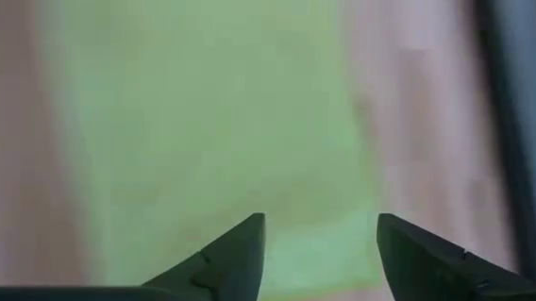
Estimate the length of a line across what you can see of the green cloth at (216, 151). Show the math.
Real size ≈ 17.7 cm
Edge pixels: (70, 151), (369, 151)
Size in the image = 369 − 70 = 299 px
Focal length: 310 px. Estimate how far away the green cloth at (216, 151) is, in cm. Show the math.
Depth = focal length × real size / size in the image = 310 × 17.7 / 299 = 18.4 cm
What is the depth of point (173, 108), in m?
0.165
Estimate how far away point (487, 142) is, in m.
0.281
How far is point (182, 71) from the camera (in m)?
0.169
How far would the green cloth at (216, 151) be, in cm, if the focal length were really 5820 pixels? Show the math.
Depth = focal length × real size / size in the image = 5820 × 17.7 / 299 = 344.5 cm
